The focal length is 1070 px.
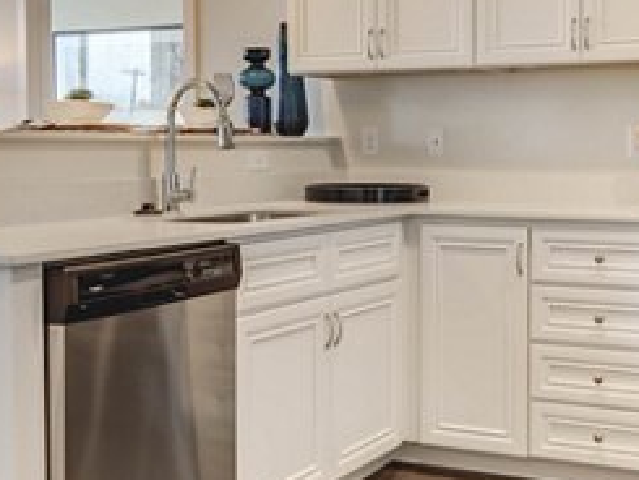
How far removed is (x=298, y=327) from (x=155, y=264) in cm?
69

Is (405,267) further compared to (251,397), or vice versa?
(405,267)

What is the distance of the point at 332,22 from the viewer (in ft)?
12.9

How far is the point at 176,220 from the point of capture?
3.20 meters

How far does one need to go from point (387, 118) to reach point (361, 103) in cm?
13

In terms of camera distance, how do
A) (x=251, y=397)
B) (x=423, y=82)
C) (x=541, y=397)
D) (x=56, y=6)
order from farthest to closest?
1. (x=56, y=6)
2. (x=423, y=82)
3. (x=541, y=397)
4. (x=251, y=397)

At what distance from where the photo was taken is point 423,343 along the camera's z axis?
3.61 metres

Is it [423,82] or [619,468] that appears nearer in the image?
[619,468]

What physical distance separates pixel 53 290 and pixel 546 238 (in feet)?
5.55

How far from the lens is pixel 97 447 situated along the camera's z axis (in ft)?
7.69

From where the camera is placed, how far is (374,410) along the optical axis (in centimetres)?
343

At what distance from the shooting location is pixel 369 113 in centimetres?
432

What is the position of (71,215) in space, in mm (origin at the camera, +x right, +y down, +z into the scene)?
(-697, -73, 3155)

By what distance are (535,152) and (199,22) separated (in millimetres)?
1642

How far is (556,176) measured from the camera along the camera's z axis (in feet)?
12.8

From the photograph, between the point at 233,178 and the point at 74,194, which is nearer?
the point at 74,194

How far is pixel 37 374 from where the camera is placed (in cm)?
222

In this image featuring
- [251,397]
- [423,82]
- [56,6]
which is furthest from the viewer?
[56,6]

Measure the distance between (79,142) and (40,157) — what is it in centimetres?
16

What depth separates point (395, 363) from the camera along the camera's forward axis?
354cm

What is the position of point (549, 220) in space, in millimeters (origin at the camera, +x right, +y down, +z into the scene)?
(729, -61, 3333)

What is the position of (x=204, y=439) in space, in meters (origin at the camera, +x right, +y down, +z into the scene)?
(-0.27, 0.48, 2.64)

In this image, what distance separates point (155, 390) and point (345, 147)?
6.85 feet
